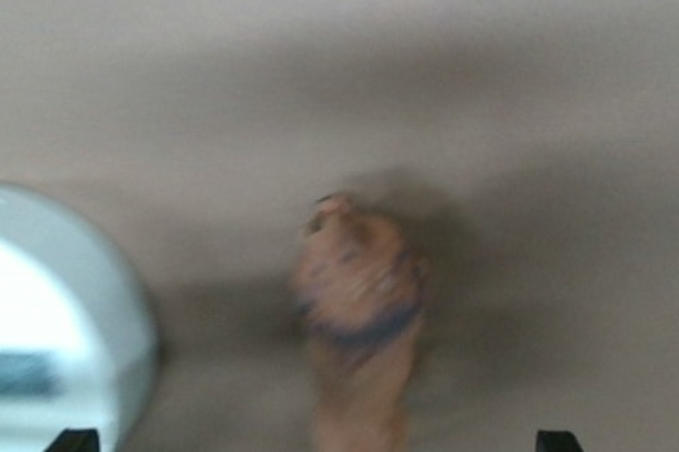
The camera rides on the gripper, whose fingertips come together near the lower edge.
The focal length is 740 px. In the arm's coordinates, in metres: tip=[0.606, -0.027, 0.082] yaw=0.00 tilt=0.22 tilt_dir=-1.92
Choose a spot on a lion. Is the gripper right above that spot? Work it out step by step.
Lion: pixel (358, 342)
Going straight down, the gripper lands at: (335, 376)
Error right in the image ≈ 0.007 m
Error up in the image ≈ 0.016 m
Image right, in the arm's axes = (cos(yaw), sin(yaw)) = (cos(0.00), sin(0.00)) = (1.000, 0.000)
Image up, in the arm's axes = (-sin(yaw), cos(yaw)) = (0.000, 1.000)
Move = error right · image right + error up · image up = 0.007 · (1.000, 0.000) + 0.016 · (0.000, 1.000) = (0.007, 0.016) m
Target = tip + move = (0.606, -0.027) + (0.007, 0.016) = (0.613, -0.011) m
Distance to move = √(0.007² + 0.016²) = 0.017 m
Lined up (within 0.02 m)? 0.017 < 0.02, so yes
